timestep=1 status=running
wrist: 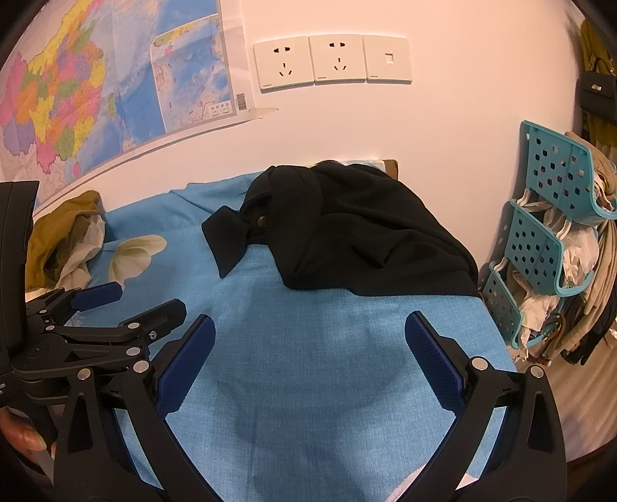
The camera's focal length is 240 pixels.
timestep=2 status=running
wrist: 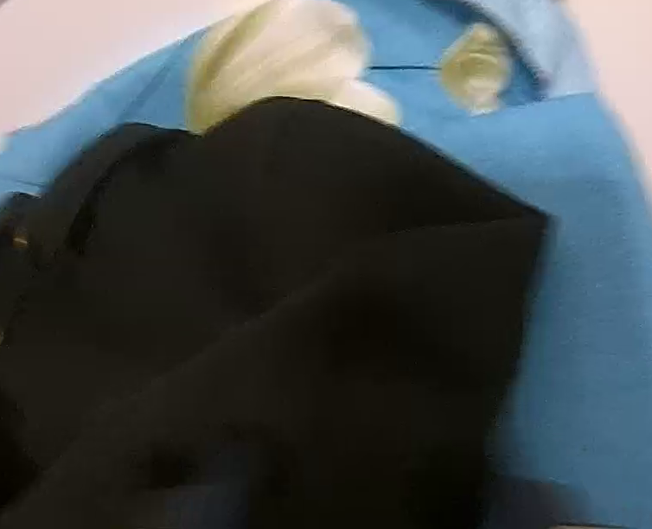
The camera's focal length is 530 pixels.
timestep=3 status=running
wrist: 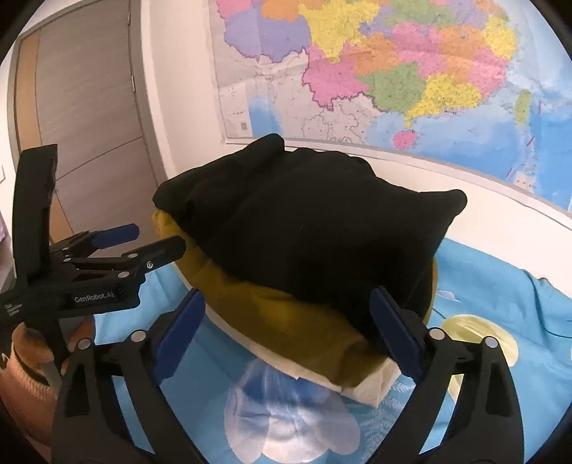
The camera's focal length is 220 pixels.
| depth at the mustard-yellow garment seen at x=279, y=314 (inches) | 6 |
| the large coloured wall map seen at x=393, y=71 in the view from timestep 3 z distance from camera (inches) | 8 |
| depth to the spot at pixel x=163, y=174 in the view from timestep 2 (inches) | 8 |
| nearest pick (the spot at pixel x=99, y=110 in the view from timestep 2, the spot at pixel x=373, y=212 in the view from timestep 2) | spot at pixel x=373, y=212 in the view from timestep 2 |
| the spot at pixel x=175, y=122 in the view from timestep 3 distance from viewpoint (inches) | 34 |
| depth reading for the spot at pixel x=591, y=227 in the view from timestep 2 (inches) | 6 |
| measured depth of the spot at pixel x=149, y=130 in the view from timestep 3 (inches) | 39 |
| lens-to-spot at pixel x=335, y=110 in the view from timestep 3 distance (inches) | 12 |
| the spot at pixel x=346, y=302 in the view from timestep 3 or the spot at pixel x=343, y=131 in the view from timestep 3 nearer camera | spot at pixel x=346, y=302 in the view from timestep 3 |
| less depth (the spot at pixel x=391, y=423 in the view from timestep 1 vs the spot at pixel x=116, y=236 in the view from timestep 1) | spot at pixel x=391, y=423 in the view from timestep 1 |
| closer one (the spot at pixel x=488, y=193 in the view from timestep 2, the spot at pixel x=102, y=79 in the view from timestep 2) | spot at pixel x=488, y=193 in the view from timestep 2 |
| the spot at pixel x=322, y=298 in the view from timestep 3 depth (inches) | 5 |
